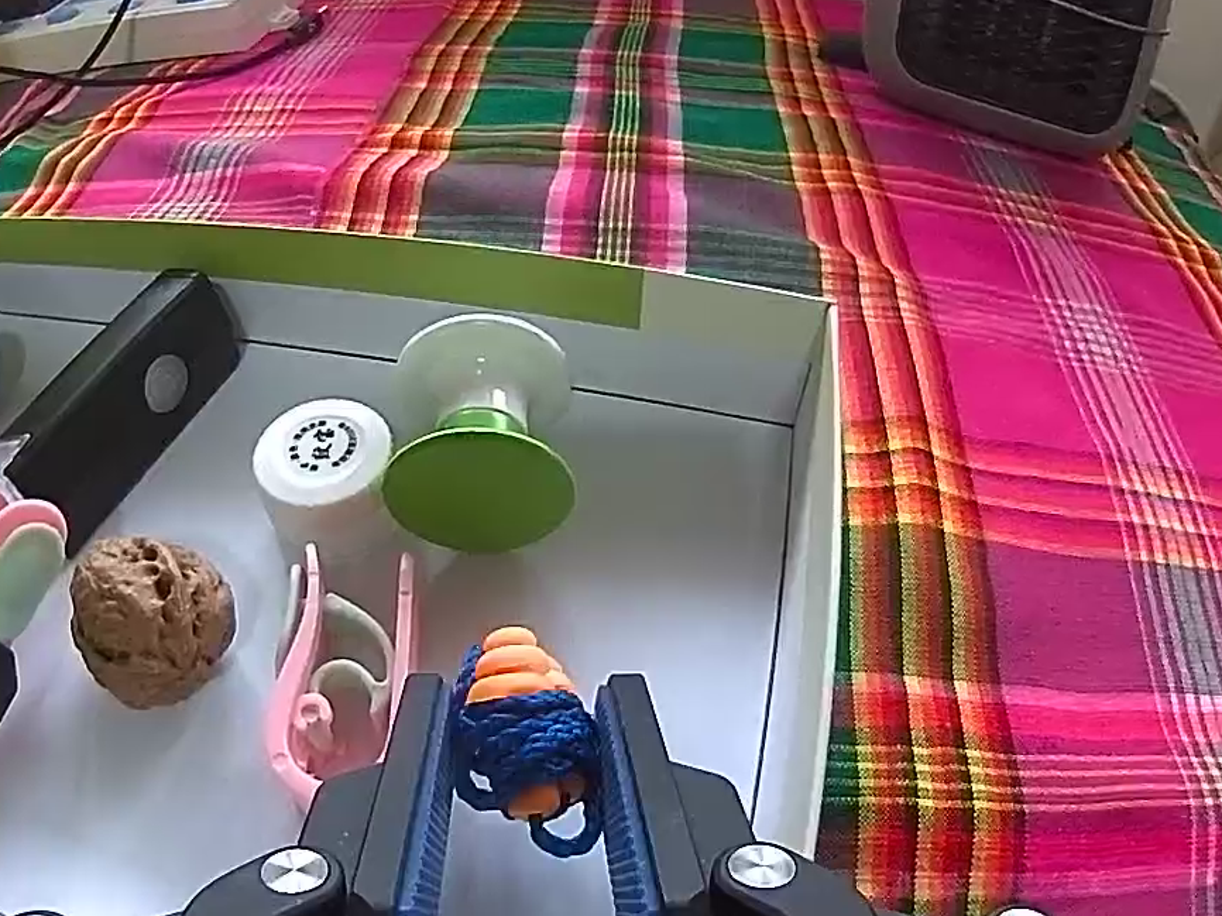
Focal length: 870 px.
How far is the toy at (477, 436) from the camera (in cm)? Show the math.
True size ≈ 4.3 cm
Edge pixels: (477, 315), (477, 552)
Size in the image = 552 - 315 = 237 px
Distance from the camera = focal length * true size / size in the image = 870 * 4.3 / 237 = 15.8 cm
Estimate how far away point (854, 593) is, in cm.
15.7
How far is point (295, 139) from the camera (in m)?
0.279
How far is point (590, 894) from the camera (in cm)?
12.3
